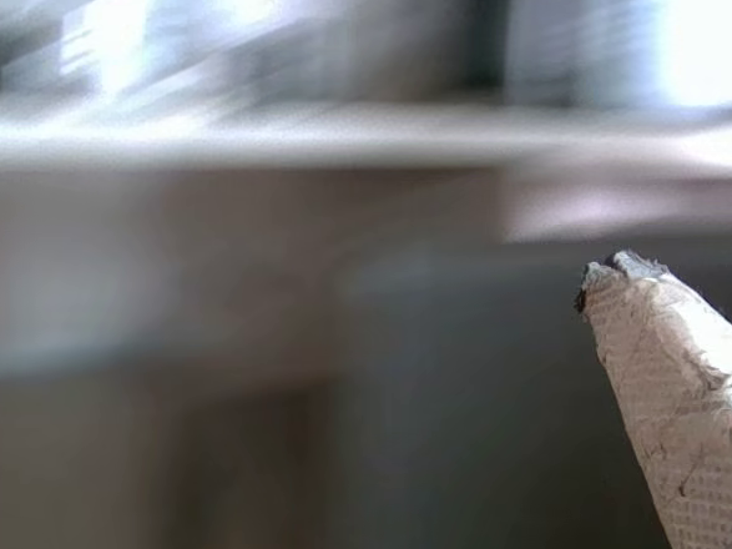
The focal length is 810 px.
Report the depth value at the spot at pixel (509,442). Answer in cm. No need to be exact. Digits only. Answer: 46
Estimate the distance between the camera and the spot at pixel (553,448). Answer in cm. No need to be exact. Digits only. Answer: 48
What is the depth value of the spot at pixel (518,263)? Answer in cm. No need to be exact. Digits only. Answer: 45
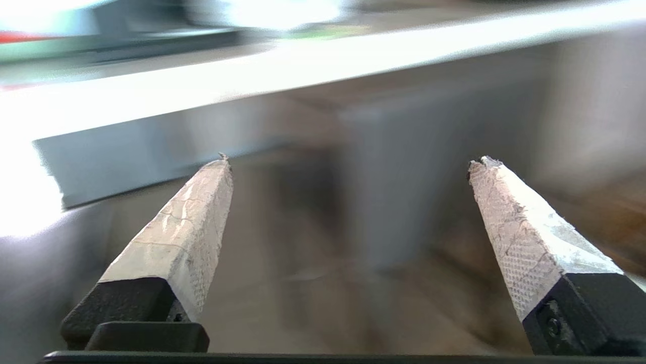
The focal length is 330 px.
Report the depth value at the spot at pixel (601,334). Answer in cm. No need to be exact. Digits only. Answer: 7
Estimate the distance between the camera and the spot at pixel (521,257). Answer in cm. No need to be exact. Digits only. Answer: 10
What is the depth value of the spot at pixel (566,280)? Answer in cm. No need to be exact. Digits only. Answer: 8
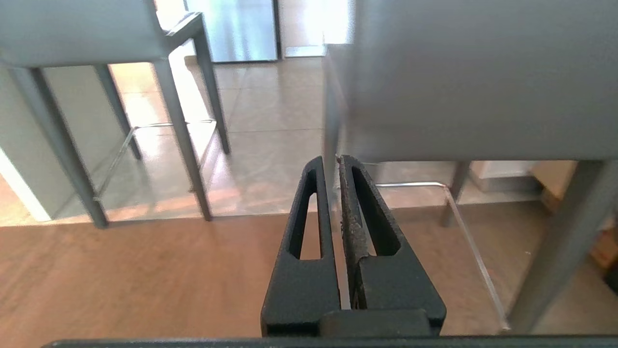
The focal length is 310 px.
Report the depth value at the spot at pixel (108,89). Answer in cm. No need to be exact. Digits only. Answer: 112
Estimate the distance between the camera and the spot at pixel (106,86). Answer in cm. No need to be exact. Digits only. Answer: 112
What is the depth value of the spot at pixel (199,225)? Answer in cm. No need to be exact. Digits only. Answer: 102
